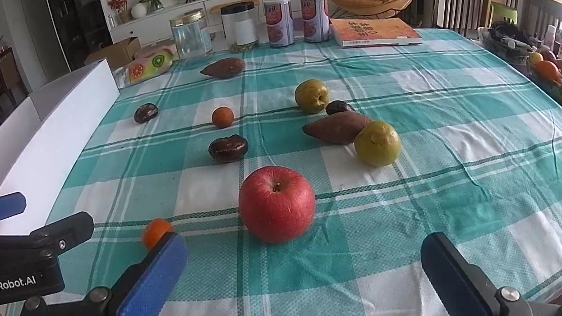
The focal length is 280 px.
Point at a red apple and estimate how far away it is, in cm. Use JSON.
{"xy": [276, 201], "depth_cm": 21.9}
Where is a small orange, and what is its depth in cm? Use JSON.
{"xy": [156, 227], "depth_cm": 23.8}
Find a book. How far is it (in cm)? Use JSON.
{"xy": [349, 32], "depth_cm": 61.3}
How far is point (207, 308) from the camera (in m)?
0.198
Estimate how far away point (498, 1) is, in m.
1.876
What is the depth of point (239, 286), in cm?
21.4
